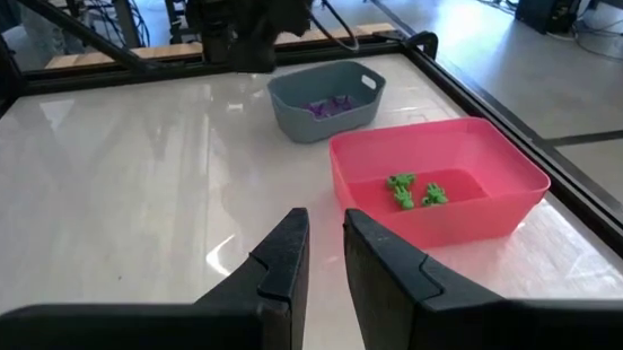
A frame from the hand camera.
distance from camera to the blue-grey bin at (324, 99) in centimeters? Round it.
approx. 57 cm

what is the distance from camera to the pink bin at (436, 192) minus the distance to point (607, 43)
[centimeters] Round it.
approx. -270 cm

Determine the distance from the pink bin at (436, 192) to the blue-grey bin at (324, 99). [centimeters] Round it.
approx. 24 cm

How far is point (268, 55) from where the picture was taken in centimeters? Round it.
approx. 50 cm

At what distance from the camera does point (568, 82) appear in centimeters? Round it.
approx. 259 cm

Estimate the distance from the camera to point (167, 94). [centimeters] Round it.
approx. 62 cm

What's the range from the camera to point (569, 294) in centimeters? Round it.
approx. 32 cm

